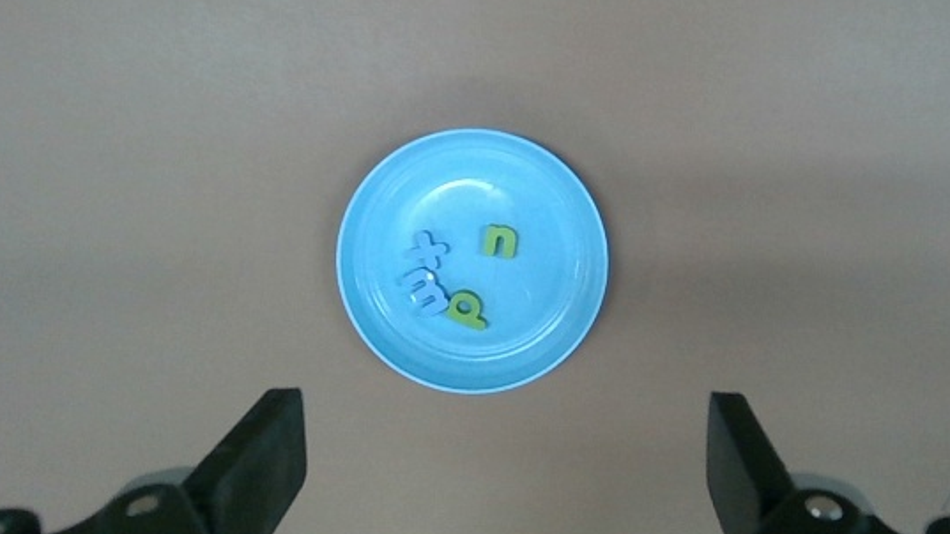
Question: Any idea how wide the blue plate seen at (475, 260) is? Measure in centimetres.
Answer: Approximately 19.9 cm

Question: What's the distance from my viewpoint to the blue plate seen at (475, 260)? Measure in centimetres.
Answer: Approximately 52.5 cm

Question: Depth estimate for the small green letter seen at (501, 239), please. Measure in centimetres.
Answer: Approximately 52.2 cm

